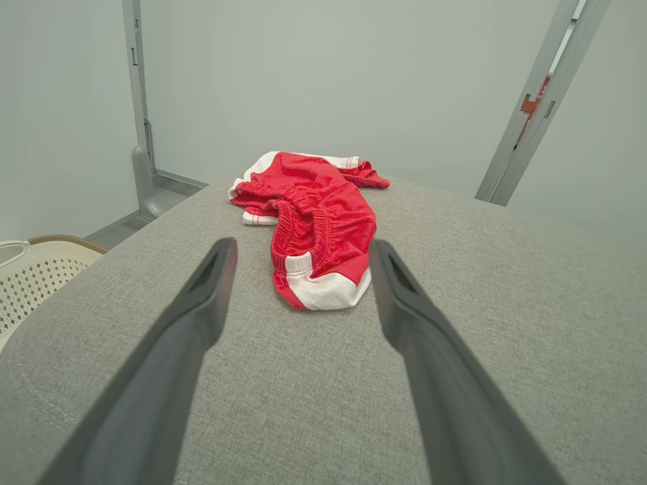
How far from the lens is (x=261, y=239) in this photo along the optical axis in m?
0.330

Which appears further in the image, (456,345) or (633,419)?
(633,419)

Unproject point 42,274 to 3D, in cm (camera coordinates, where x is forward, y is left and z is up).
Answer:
(61.3, 57.3, -6.7)

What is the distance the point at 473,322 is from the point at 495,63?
631mm

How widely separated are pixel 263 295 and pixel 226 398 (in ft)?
0.280

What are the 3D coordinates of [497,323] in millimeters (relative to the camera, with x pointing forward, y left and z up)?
(283, -143, -66)

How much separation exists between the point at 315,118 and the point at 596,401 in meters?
0.773

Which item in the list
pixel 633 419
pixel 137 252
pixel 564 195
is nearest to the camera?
pixel 633 419

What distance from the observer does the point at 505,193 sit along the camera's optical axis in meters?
0.799

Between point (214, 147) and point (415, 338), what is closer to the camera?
point (415, 338)

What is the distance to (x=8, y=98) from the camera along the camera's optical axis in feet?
1.519

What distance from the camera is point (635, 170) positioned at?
2.293 feet

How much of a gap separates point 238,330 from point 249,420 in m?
0.063

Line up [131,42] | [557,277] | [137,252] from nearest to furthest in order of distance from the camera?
[137,252] → [557,277] → [131,42]

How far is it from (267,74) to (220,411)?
0.826 metres

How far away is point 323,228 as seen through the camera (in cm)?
30.1

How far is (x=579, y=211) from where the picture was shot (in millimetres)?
770

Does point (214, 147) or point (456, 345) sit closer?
point (456, 345)

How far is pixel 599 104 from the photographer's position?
0.664 meters

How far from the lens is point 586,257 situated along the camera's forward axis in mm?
401

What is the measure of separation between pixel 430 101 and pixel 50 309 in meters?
0.780

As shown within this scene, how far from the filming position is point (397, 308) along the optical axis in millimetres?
81

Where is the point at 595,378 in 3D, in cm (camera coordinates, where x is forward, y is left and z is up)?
(25.5, -20.1, -10.1)
